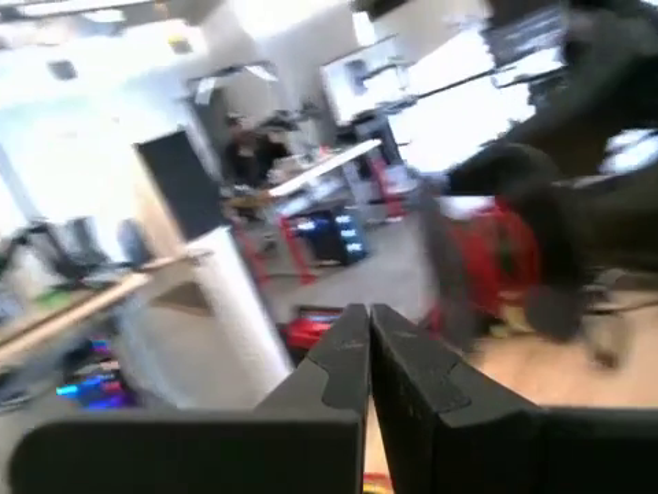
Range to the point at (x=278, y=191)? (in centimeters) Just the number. 373.0
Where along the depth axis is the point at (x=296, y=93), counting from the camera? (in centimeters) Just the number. 481.1
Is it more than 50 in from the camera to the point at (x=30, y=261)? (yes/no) Yes.
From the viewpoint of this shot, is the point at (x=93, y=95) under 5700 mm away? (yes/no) Yes.
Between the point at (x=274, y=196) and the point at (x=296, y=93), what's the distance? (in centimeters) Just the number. 164.0
